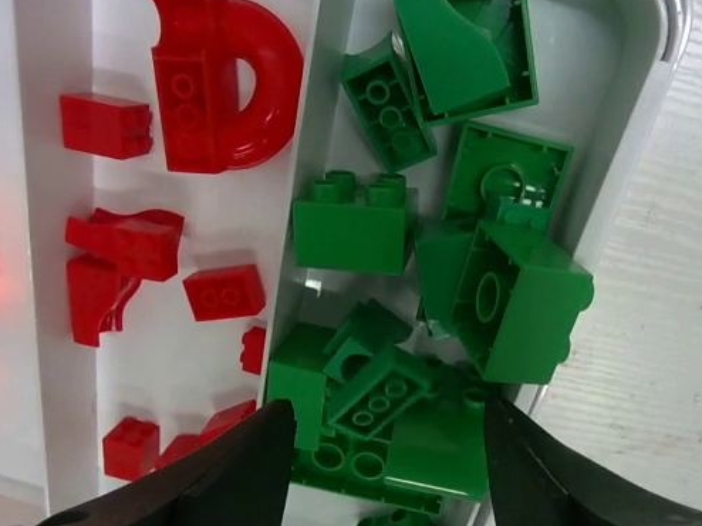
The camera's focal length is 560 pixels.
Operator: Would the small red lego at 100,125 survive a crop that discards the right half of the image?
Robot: yes
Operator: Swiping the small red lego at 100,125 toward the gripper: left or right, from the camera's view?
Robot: right
